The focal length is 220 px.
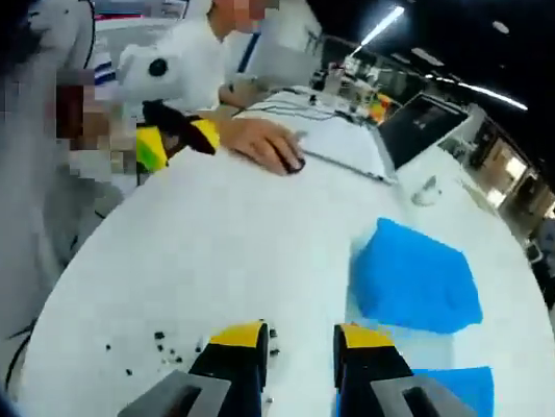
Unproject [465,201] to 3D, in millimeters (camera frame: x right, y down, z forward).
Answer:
(645, -35, 555)

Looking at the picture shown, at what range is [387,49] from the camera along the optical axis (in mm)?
3535

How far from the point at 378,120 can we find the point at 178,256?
0.903 m

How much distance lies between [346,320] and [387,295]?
0.052m

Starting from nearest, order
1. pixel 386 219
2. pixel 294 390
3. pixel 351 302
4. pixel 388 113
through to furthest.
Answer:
pixel 294 390, pixel 351 302, pixel 386 219, pixel 388 113

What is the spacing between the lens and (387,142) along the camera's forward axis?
529 mm

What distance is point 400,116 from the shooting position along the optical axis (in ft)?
1.856

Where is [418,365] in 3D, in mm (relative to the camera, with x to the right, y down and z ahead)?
(150, 172, 158)

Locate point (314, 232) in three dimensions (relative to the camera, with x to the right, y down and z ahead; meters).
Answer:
(0.048, 0.031, 0.280)

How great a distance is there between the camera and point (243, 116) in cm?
53.6

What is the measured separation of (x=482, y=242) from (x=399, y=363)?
593 mm

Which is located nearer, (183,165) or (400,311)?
(400,311)

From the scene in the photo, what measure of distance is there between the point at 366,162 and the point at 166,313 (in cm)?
47.6

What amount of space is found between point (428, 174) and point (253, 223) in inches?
25.21

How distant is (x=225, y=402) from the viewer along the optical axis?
4.5cm

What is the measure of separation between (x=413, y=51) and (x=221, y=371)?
5.587 metres

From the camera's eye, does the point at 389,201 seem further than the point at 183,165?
Yes

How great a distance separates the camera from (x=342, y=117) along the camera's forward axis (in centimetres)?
74.4

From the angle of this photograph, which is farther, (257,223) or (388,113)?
(388,113)

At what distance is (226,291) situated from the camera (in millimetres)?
195

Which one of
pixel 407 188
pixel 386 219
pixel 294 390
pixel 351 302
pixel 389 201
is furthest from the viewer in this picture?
pixel 407 188

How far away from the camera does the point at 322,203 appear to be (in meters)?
0.330

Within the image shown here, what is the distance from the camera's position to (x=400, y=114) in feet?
1.895
